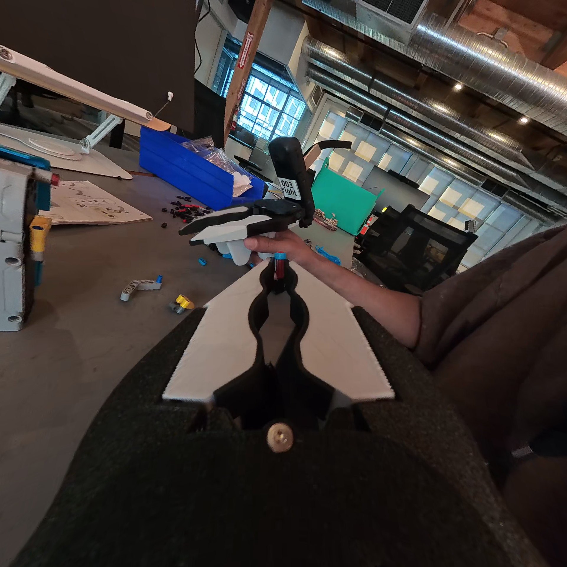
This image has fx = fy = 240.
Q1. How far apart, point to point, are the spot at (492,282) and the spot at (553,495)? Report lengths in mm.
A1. Roughly 247mm.

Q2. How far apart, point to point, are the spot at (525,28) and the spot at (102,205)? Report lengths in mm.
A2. Roughly 4760mm.

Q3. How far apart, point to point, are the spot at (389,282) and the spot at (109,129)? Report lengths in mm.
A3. Roughly 1339mm.

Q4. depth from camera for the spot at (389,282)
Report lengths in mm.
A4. Roughly 1361mm.

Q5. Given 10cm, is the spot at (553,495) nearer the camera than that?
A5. No.

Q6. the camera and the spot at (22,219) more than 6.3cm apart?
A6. Yes.

